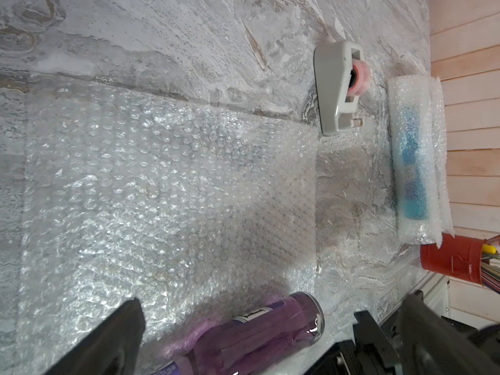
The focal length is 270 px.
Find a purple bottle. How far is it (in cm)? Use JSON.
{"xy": [243, 345], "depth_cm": 24.9}
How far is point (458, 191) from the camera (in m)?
0.745
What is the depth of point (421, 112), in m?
0.492
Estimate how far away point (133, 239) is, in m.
0.223
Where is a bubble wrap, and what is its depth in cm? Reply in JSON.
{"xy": [172, 190], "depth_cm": 24.5}
